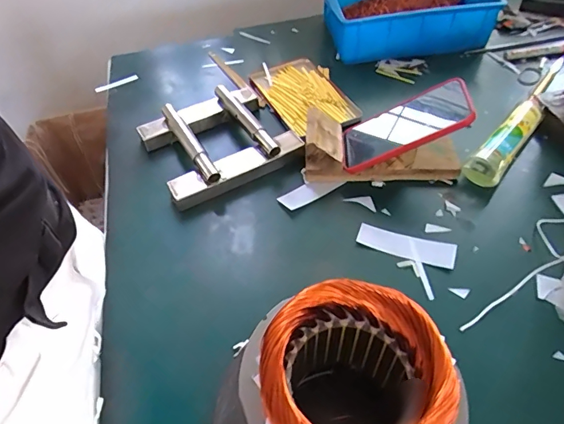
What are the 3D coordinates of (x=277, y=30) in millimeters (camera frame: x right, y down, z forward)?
(-9, -363, 858)

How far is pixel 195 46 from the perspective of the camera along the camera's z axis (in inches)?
43.08

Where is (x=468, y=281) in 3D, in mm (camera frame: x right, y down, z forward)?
(203, 76, 489)

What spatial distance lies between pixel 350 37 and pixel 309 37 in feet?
0.390

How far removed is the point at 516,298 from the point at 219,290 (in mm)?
320

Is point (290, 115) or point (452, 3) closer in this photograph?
point (290, 115)

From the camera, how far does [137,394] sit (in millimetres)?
435

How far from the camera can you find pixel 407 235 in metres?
0.532

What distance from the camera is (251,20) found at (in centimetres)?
103.4

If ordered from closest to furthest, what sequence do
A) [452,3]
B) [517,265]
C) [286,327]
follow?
1. [286,327]
2. [517,265]
3. [452,3]

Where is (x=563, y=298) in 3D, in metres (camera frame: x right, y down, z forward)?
(0.290, 0.088, 0.468)

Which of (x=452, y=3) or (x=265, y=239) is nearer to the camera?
(x=265, y=239)

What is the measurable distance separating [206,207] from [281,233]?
4.40 inches

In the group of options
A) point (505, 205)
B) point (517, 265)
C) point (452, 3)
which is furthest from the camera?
point (452, 3)

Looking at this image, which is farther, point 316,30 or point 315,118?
point 316,30

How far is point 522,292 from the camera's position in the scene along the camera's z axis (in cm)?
48.2

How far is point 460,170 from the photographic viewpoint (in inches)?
22.60

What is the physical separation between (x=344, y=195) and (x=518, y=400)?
0.287 m

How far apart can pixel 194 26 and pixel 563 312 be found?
0.989 metres

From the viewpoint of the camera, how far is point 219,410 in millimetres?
397

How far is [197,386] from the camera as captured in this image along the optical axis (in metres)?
0.429

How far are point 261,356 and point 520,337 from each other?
0.957 feet

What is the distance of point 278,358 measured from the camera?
11.48 inches
